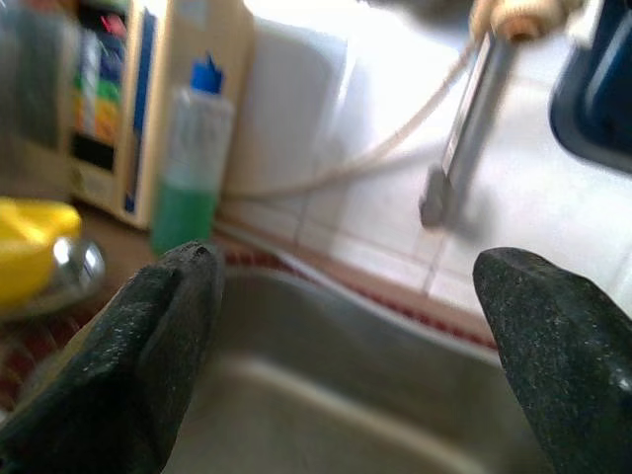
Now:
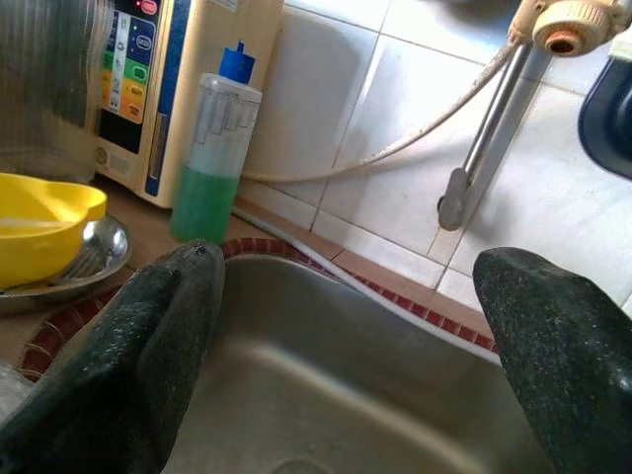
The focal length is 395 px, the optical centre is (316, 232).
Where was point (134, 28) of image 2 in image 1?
[104, 48]
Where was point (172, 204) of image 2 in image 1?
[150, 221]
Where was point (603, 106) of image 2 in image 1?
[571, 95]
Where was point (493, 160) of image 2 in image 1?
[470, 158]
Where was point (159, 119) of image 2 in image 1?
[133, 137]
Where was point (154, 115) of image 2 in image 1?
[128, 133]
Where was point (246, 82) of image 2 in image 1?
[217, 95]
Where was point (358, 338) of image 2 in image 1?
[350, 346]
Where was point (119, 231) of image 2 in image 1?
[95, 253]
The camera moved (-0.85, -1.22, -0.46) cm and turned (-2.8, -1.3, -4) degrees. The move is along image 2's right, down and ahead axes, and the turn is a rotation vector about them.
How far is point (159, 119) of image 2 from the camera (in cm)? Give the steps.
Same point in image 1: (133, 137)
Lens distortion: small
Without the rotation = (133, 137) rotated by (2.8, 1.3, 4) degrees = (149, 105)
Shift in y = 105 − 119 = -14 px
Pixels from centre = 105 − 232 = -127 px
Depth = (focal length × move down − pixels from centre × move ahead) / shift = (395 × (-1.22) − (-127) × (-0.46)) / (-14) = (-481.9 − 58.42) / (-14) = -540.32 / (-14) = 38.6 cm
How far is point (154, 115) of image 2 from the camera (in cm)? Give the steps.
Same point in image 1: (128, 133)
Lens distortion: small
Without the rotation = (128, 133) rotated by (2.8, 1.3, 4) degrees = (144, 101)
Shift in y = 101 − 115 = -14 px
Pixels from centre = 101 − 232 = -131 px
Depth = (focal length × move down − pixels from centre × move ahead) / shift = (395 × (-1.22) − (-131) × (-0.46)) / (-14) = (-481.9 − 60.26) / (-14) = -542.16 / (-14) = 38.7 cm
